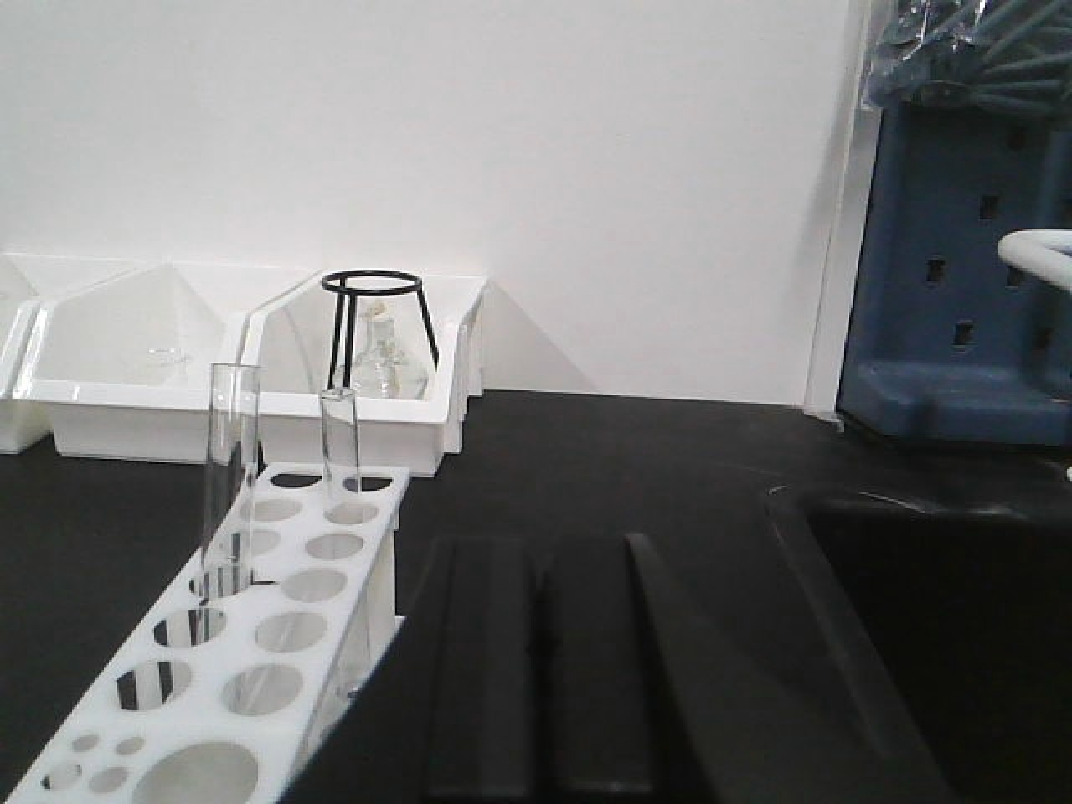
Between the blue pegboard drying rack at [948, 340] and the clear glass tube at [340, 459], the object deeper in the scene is the blue pegboard drying rack.
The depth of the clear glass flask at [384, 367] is 69.2 cm.
